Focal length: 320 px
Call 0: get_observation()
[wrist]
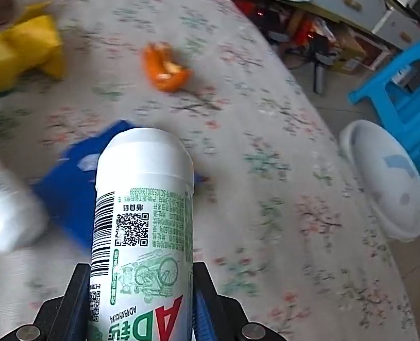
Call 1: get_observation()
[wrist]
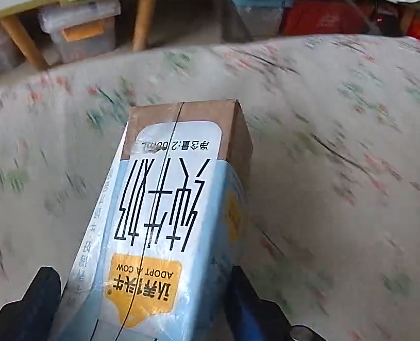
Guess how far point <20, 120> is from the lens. The depth is 16.2 centimetres.
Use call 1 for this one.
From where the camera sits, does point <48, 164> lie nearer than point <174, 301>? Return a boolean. False
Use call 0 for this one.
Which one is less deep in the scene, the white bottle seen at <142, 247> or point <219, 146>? The white bottle seen at <142, 247>, I think.
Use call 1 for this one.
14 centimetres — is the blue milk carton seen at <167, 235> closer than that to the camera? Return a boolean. True
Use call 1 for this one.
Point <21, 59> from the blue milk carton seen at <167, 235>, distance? About 73.9 centimetres, straight-line.
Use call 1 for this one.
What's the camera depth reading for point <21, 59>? Depth: 62.0 centimetres.
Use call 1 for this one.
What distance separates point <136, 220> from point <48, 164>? I get 8.5 centimetres.
